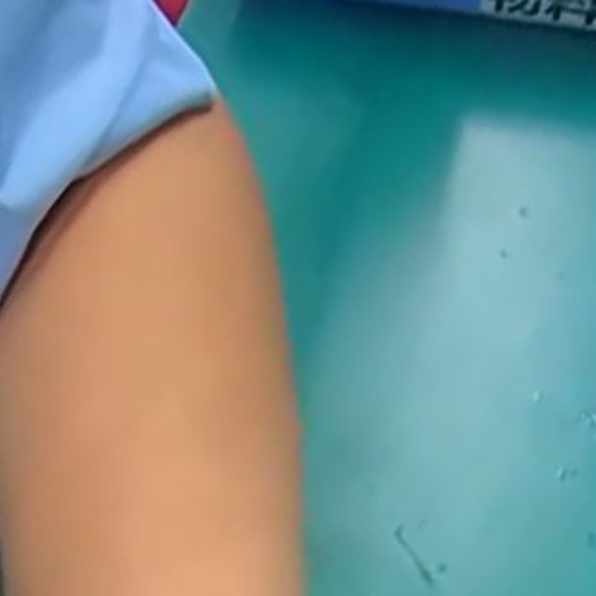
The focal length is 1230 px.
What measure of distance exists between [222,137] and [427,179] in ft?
0.45

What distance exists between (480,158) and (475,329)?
0.311ft

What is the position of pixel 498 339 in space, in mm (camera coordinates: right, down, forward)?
(66, 13, 403)

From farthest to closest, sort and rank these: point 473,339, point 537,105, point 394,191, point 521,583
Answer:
1. point 537,105
2. point 394,191
3. point 473,339
4. point 521,583

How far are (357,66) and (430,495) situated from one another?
219 millimetres

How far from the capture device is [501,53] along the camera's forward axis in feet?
1.73

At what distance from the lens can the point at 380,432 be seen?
0.37 meters

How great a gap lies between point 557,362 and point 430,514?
7.5 centimetres

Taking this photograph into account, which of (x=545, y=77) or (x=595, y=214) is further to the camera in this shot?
(x=545, y=77)

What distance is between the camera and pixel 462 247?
0.43 meters

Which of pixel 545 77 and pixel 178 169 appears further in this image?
pixel 545 77

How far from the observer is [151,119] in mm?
318

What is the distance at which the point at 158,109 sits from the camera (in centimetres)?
31.9

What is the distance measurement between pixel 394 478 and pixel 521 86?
21.7 cm

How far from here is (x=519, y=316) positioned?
0.41 metres

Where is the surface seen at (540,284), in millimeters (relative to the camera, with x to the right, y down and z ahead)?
(83, -5, 418)

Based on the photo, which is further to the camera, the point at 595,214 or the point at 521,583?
the point at 595,214

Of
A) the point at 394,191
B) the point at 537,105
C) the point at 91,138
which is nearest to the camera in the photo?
the point at 91,138

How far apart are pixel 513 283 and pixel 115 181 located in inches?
6.52

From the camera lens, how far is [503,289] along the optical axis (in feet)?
1.38

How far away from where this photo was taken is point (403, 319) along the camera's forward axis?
1.352ft

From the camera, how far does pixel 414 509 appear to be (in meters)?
0.35

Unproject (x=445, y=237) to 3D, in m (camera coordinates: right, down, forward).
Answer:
(0.053, -0.022, 0.436)
